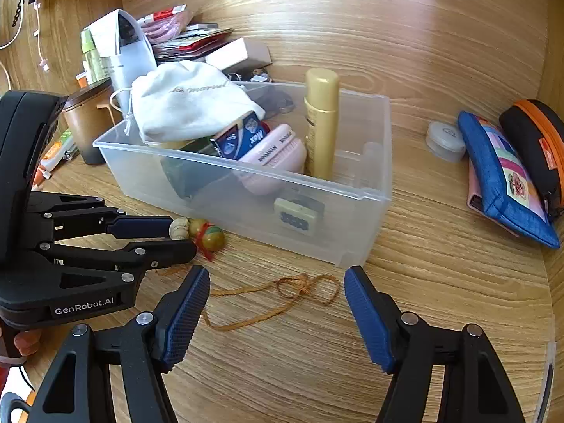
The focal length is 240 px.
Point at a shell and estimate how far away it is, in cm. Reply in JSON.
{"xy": [179, 227], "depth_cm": 17.7}
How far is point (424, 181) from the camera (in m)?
0.231
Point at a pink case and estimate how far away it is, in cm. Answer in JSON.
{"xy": [279, 156], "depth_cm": 17.3}
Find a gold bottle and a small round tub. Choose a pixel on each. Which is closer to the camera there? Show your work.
Gold bottle: pixel (321, 123), depth ~ 16.8 cm
Small round tub: pixel (445, 141), depth ~ 24.9 cm
Compare the depths: 16.8 < 24.9
Closer to the camera: gold bottle
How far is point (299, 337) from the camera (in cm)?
13.3
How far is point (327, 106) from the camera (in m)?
0.158
